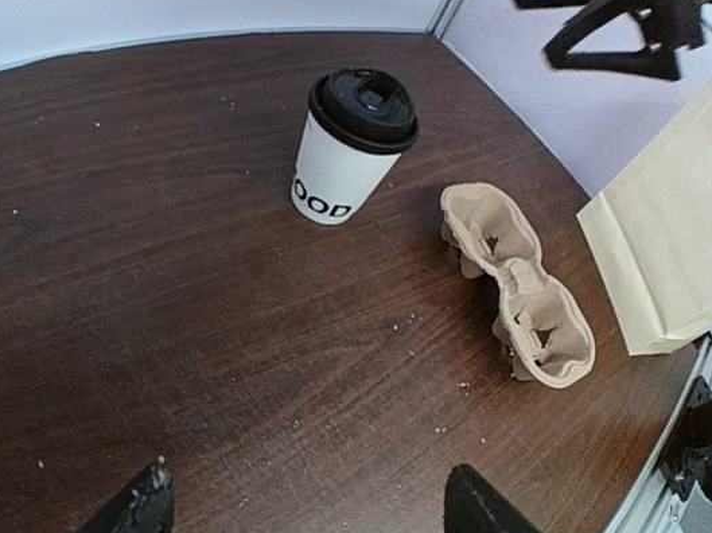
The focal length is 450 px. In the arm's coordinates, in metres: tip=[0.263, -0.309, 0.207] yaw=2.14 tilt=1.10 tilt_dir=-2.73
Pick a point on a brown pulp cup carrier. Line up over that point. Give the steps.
Brown pulp cup carrier: at (540, 323)
Where the gripper would land: (219, 525)
Error right in the picture ≈ 0.289 m
Error up in the picture ≈ 0.176 m
Picture right, in the arm's axes = (cos(yaw), sin(yaw)) = (cos(2.14), sin(2.14)) = (-0.539, 0.842)
Picture up, in the arm's axes = (-sin(yaw), cos(yaw)) = (-0.842, -0.539)
Move = error right × picture right + error up × picture up = 0.289 × (-0.539, 0.842) + 0.176 × (-0.842, -0.539) = (-0.304, 0.148) m
New position = tip + move = (0.263, -0.309) + (-0.304, 0.148) = (-0.041, -0.161) m
Distance to move = √((-0.304)² + 0.148²) = 0.338 m
Lined up to begin with (within 0.02 m)? 0.338 ≥ 0.02, so no
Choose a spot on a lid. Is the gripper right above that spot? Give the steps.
Lid: at (361, 107)
Where the gripper would land: (219, 525)
Error right in the picture ≈ 0.058 m
Error up in the picture ≈ 0.261 m
Picture right, in the arm's axes = (cos(yaw), sin(yaw)) = (cos(2.14), sin(2.14)) = (-0.539, 0.842)
Picture up, in the arm's axes = (-sin(yaw), cos(yaw)) = (-0.842, -0.539)
Move = error right × picture right + error up × picture up = 0.058 × (-0.539, 0.842) + 0.261 × (-0.842, -0.539) = (-0.251, -0.092) m
New position = tip + move = (0.263, -0.309) + (-0.251, -0.092) = (0.012, -0.401) m
Distance to move = √((-0.251)² + (-0.092)²) = 0.267 m
Lined up (within 0.02 m)? 0.267 ≥ 0.02, so no
